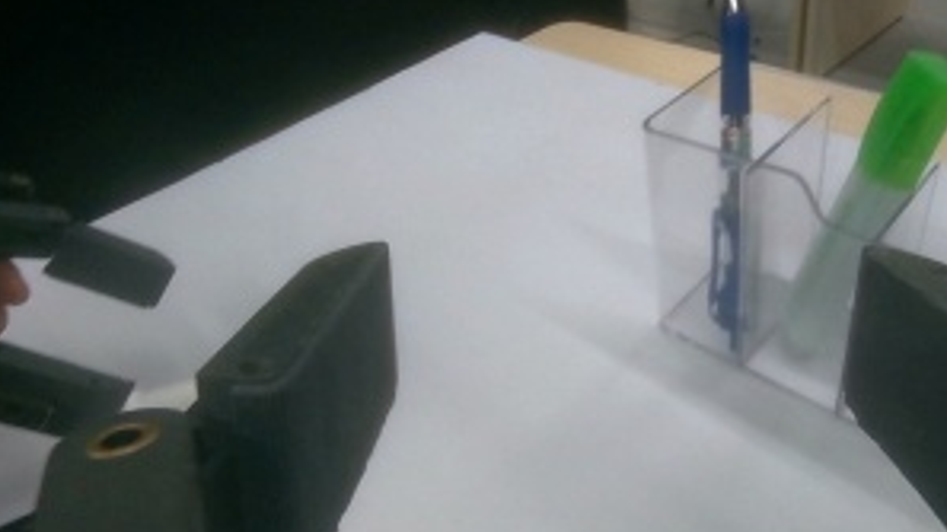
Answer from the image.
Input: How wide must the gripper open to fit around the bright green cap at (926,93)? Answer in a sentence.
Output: I'd estimate 2 cm.
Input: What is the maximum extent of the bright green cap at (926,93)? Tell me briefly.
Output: 4 cm end to end.
